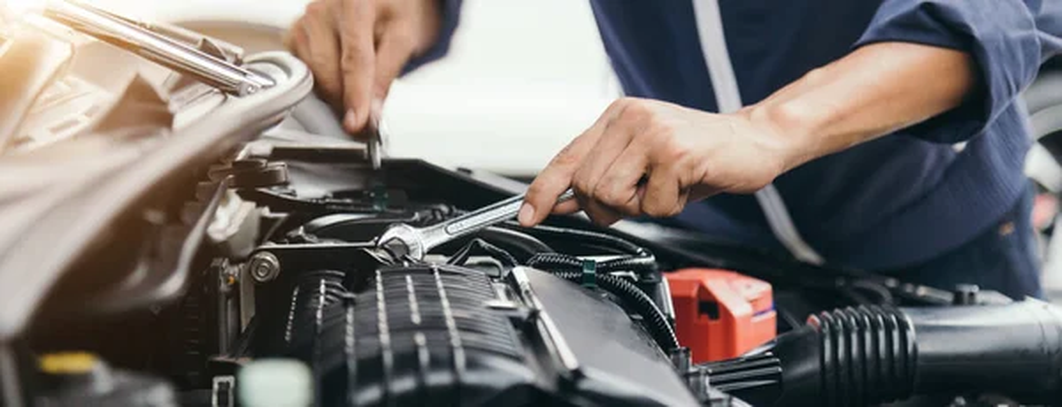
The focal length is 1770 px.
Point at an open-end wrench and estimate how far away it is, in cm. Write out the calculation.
Pixel: (450, 229)
Edges: (379, 246), (572, 191)
Size in the image = √((572 − 379)² + (246 − 191)²) = 201 px
Actual size ≈ 13.0 cm
Distance = focal length × actual size / size in the image = 1770 × 13.0 / 201 = 114.5 cm
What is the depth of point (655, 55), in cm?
153.2
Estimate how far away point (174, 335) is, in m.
1.067
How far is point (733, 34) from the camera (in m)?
1.437
